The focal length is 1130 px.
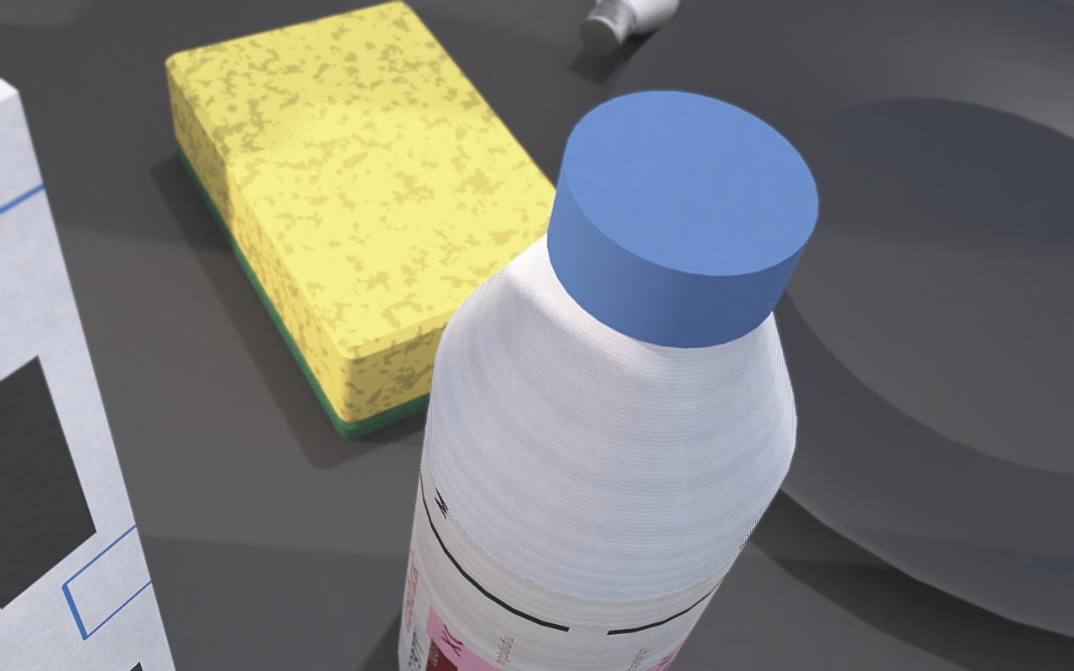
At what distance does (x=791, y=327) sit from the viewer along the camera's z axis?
0.298m

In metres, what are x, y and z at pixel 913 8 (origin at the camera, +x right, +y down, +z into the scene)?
(0.128, -0.111, 0.385)

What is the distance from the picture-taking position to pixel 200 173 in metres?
0.294

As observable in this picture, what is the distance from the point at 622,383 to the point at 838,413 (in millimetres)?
155

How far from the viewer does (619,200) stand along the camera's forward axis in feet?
0.414

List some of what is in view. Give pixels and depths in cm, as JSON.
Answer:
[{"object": "sponge", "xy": [356, 195], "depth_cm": 26.5}]

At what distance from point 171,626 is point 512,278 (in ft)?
0.416

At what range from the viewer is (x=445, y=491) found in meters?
0.161

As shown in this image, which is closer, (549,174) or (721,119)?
(721,119)

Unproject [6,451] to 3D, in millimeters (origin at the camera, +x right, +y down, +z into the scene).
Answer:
(-48, 10, 101)

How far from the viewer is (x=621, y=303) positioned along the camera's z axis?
0.419 feet

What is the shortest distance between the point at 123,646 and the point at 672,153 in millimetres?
93

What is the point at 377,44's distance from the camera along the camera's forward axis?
300 mm

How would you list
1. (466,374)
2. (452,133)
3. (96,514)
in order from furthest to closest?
(452,133) → (466,374) → (96,514)

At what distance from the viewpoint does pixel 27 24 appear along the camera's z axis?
1.099 feet

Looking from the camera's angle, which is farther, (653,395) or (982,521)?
(982,521)

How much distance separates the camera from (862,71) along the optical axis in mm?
369

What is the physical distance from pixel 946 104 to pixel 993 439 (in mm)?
133
